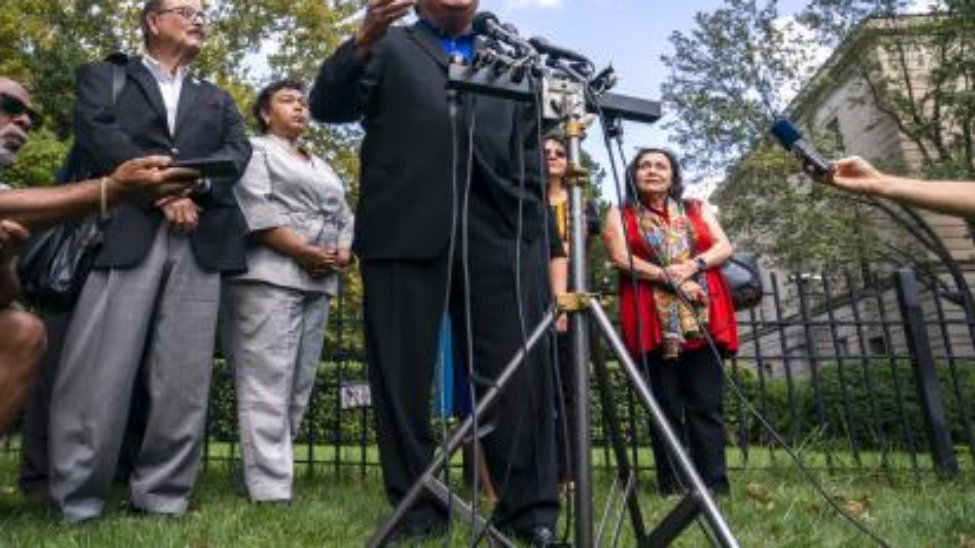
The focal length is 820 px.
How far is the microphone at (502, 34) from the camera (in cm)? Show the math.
Opposite edges: (472, 24), (531, 48)
True span parallel to the image plane ~ 18.7 cm
Span in pixels = sqrt((531 - 472)**2 + (48 - 24)**2) = 64 px
Distance = focal length * true span / span in pixels = 820 * 18.7 / 64 = 239.6 cm
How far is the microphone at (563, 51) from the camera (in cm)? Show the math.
Opposite edges: (529, 38), (591, 63)
True span parallel to the image plane ~ 19.1 cm
Span in pixels = sqrt((591 - 529)**2 + (63 - 38)**2) = 67 px
Distance = focal length * true span / span in pixels = 820 * 19.1 / 67 = 233.8 cm
